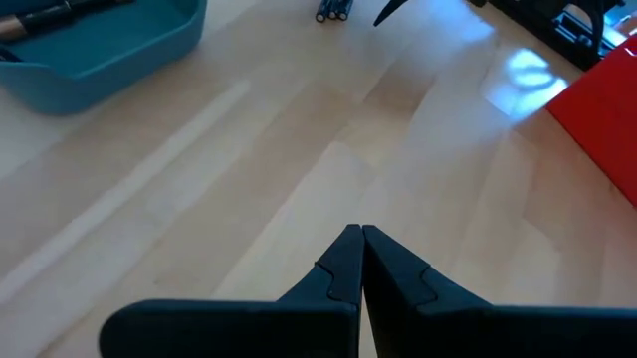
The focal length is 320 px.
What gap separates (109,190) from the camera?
0.20 m

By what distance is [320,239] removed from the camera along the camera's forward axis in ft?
0.77

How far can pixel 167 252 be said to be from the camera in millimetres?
199

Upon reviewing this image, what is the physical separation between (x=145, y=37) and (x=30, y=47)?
0.07 metres

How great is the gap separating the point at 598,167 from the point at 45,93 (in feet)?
1.70

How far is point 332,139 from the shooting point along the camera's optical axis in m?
0.27

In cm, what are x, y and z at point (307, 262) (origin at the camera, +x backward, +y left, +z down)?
(-22.3, 1.0, 5.5)

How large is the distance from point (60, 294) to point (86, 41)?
182 mm

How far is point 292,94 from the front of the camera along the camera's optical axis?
279mm

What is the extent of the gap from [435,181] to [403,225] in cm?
5.7

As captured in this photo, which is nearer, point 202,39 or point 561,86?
point 202,39

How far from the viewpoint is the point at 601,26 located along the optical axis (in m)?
0.43

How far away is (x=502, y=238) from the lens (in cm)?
28.4

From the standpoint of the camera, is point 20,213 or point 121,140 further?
point 121,140

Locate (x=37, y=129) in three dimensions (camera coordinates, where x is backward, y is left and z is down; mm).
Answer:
(-205, 183, -34)

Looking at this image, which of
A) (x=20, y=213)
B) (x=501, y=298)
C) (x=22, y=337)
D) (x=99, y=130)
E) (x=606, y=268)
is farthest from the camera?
(x=606, y=268)

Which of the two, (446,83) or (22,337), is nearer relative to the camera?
(22,337)

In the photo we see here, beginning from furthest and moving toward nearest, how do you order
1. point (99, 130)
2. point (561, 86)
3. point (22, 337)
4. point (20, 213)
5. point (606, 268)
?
point (561, 86) > point (606, 268) > point (99, 130) > point (20, 213) > point (22, 337)

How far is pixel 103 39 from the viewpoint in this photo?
24.4 cm

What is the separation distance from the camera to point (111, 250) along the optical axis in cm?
19.1

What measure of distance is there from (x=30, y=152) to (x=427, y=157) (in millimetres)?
296

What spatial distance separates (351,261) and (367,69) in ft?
0.92

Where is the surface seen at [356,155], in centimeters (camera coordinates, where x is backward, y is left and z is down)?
(-27.3, -3.0, -2.3)
